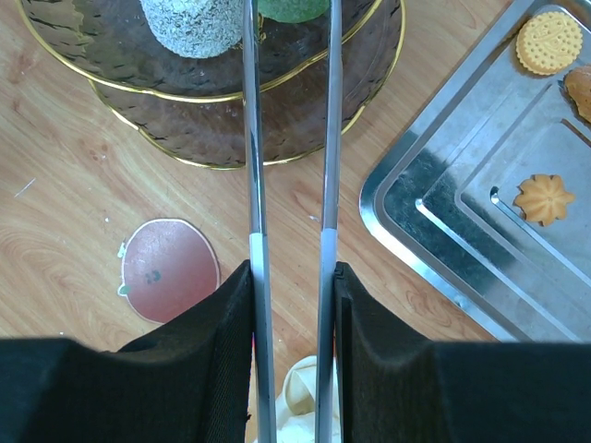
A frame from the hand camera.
In millimetres, what are the coordinates of the orange star-shaped biscuit in a camera-aligned frame (x forward, y left, z up) whose origin is the gripper's fingertip point?
171, -193, 36

